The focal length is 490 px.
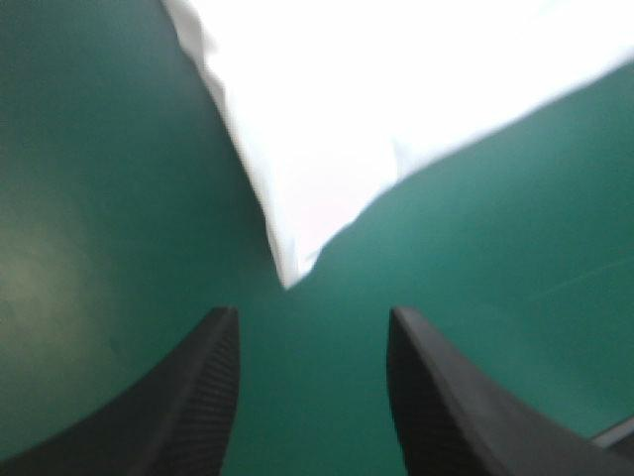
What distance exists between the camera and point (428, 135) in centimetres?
22.7

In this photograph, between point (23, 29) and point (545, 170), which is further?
point (545, 170)

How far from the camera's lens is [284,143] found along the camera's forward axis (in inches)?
8.49

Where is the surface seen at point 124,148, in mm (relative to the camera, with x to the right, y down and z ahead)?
(-80, -28, 208)

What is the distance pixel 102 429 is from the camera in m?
0.069

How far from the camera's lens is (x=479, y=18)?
0.724 feet

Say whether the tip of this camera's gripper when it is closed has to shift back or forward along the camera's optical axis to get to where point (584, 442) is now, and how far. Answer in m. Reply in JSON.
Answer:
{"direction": "back", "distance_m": 0.054}

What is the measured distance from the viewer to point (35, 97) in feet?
0.645

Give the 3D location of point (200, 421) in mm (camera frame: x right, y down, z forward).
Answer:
(-20, 36, 86)

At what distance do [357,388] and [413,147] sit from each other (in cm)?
12.6

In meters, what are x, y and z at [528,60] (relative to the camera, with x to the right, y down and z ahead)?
(0.100, -0.071, 0.229)

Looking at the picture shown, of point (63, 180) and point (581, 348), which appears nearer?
point (63, 180)

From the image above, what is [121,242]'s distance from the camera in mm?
215

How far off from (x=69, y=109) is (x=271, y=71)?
0.083m

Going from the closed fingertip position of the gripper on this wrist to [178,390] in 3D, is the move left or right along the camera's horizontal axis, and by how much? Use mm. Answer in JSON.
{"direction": "left", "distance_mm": 23}

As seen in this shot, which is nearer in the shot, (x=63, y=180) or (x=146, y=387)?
(x=146, y=387)

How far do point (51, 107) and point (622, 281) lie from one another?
0.294 m

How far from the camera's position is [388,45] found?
0.216 metres

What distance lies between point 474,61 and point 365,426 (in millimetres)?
189

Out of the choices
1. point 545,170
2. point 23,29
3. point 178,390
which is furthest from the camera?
point 545,170

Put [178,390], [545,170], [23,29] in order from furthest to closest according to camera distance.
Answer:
[545,170] > [23,29] > [178,390]

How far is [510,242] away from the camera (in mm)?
251

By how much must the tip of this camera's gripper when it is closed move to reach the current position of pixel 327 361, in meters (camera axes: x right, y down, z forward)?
(0.006, 0.043, 0.128)

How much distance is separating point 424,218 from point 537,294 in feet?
0.257

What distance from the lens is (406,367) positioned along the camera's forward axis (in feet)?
0.332

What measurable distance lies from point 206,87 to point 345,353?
145mm

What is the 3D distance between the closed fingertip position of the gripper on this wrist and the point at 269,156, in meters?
0.113
